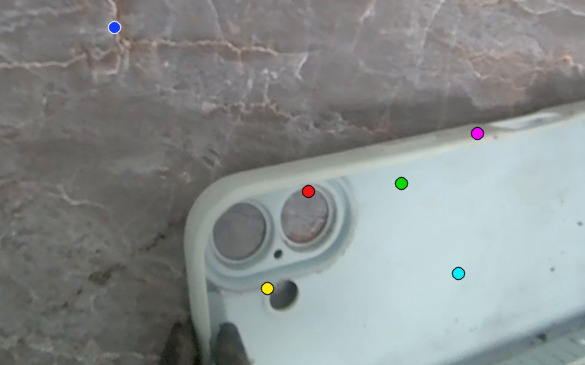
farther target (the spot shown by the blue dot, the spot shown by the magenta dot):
spot shown by the magenta dot
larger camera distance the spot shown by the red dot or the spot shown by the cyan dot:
spot shown by the cyan dot
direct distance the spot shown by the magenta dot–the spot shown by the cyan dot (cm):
3.9
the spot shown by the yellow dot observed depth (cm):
10.8
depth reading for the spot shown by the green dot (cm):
12.0
